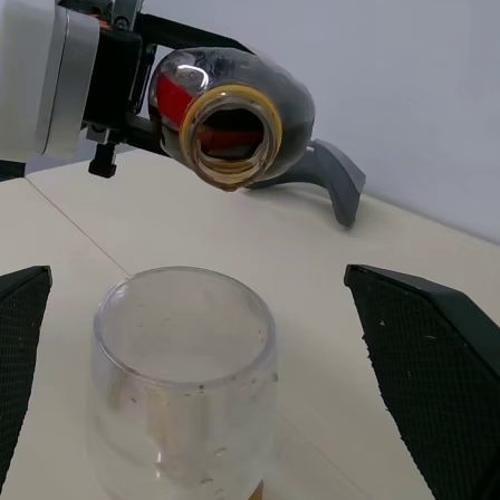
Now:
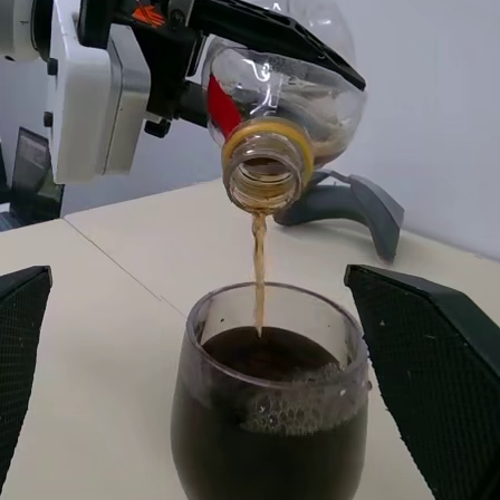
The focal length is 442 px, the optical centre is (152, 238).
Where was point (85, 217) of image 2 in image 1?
[48, 178]
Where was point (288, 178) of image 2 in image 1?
moved
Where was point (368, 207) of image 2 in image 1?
[330, 173]
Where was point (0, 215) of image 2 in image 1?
out of view
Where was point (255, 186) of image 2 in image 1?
moved
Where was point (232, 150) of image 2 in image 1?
moved
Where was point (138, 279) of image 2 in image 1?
[102, 245]
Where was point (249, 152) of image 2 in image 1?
moved
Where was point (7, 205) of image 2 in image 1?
out of view
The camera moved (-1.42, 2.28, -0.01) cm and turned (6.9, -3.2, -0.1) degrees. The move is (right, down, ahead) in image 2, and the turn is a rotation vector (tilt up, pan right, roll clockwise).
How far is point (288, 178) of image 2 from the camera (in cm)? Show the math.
In image 1: it moved, so can't triangulate
Depth by eye ≈ 13.7 cm
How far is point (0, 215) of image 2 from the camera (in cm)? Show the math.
In image 1: out of view, so can't triangulate
Depth by eye ≈ 101.8 cm
